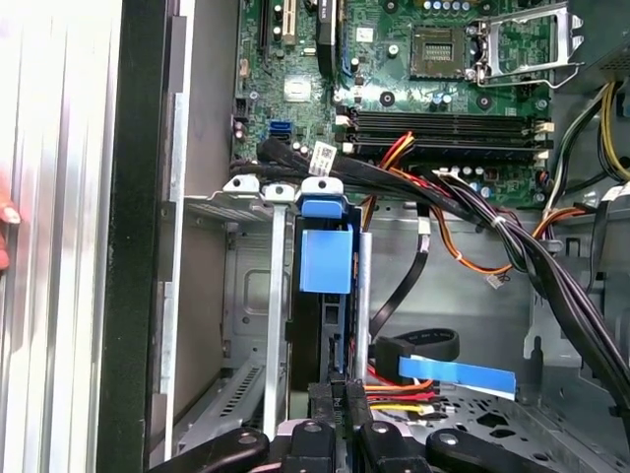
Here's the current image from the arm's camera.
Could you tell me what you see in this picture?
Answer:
I see the inside of an open desktop computer, with a green circuit board at the top, bundles of cables, blue plastic parts in the middle, and my black gripper at the bottom.
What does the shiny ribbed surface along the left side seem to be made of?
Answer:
It seems to be made of metal.
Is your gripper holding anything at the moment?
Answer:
I can't see anything held in my gripper, whose black fingers are close together at the bottom of the view.
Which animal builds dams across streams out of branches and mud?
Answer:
Beavers build dams across streams out of branches and mud.
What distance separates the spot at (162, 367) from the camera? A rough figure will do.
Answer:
156 mm
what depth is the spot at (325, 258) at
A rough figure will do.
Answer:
163 mm
